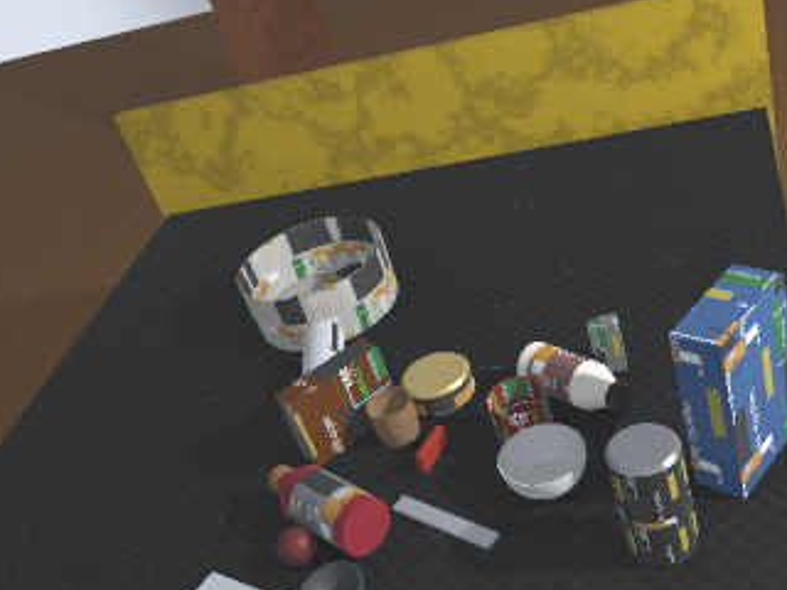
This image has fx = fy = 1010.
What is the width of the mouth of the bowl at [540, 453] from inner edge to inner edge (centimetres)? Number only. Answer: 8.8
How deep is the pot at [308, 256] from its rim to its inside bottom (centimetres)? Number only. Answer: 8.0
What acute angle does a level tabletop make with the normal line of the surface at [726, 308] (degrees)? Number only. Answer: 90
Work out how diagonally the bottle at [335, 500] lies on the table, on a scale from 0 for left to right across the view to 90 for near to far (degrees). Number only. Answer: 47
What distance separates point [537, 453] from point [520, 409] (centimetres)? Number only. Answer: 8.0
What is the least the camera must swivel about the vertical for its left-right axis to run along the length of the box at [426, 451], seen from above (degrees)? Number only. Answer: 59
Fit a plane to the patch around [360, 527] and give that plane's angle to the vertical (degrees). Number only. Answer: 1
